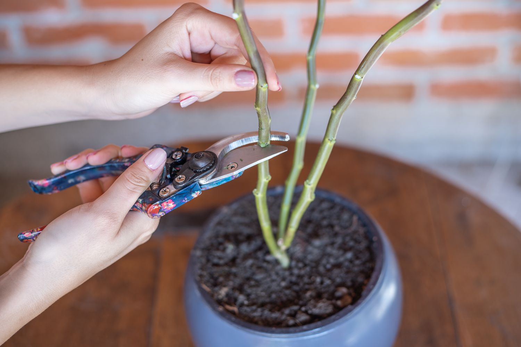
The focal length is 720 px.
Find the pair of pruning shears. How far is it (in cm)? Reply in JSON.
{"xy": [174, 173], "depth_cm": 60.6}
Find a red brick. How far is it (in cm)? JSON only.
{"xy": [85, 32], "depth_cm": 107.8}
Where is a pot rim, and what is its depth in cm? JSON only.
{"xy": [316, 324], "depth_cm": 58.9}
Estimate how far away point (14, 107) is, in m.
0.703
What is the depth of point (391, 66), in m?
1.108
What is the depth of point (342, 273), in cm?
65.4
